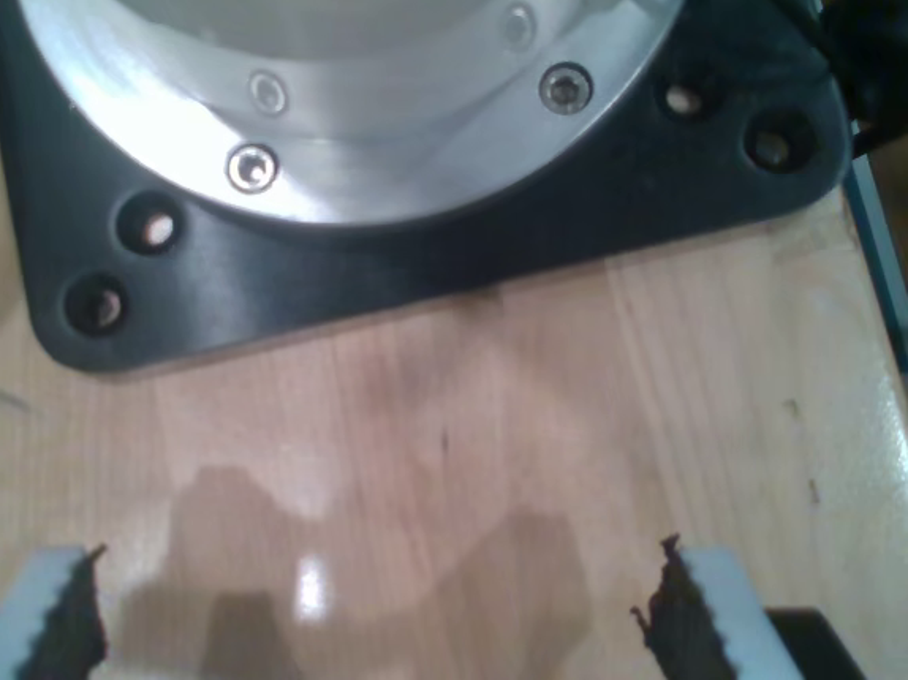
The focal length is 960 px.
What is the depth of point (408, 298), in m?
0.17
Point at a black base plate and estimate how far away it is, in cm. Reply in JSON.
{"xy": [418, 260], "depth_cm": 16.7}
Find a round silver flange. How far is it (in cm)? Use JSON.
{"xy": [372, 111], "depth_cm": 15.6}
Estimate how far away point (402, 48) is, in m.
0.14
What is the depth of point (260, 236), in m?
0.17
